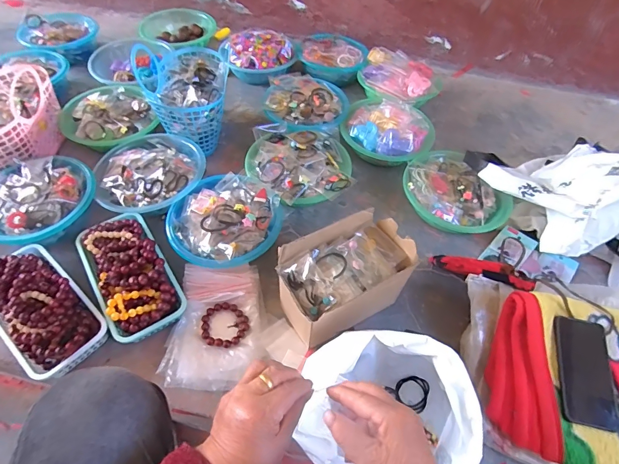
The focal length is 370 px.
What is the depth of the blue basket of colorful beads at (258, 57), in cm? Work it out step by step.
Opposite edges: (220, 47), (294, 47)
Actual size ~ 22.2 cm
Size in the image = 294 - 220 = 74 px
Distance = focal length * actual size / size in the image = 370 * 22.2 / 74 = 111.0 cm
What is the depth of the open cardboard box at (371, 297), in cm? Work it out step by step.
Opposite edges: (280, 305), (412, 239)
Actual size ~ 25.9 cm
Size in the image = sqrt((412 - 280)**2 + (305 - 239)**2) = 148 px
Distance = focal length * actual size / size in the image = 370 * 25.9 / 148 = 64.8 cm
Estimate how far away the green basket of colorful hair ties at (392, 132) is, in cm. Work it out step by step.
Opposite edges: (340, 132), (434, 132)
Actual size ~ 24.5 cm
Size in the image = 434 - 340 = 94 px
Distance = focal length * actual size / size in the image = 370 * 24.5 / 94 = 96.4 cm
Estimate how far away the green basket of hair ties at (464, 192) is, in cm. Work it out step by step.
Opposite edges: (406, 196), (512, 197)
Actual size ~ 24.5 cm
Size in the image = sqrt((512 - 406)**2 + (197 - 196)**2) = 106 px
Distance = focal length * actual size / size in the image = 370 * 24.5 / 106 = 85.5 cm
